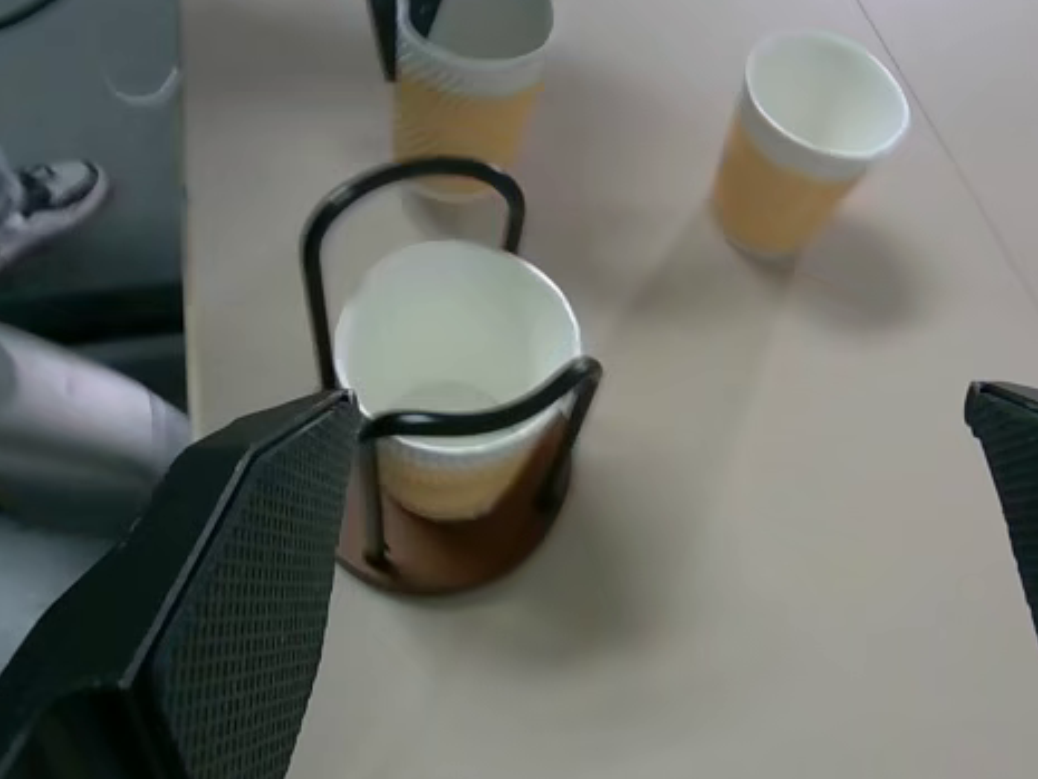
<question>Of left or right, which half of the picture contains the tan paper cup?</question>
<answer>right</answer>
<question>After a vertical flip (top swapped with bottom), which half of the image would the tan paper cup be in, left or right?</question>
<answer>right</answer>
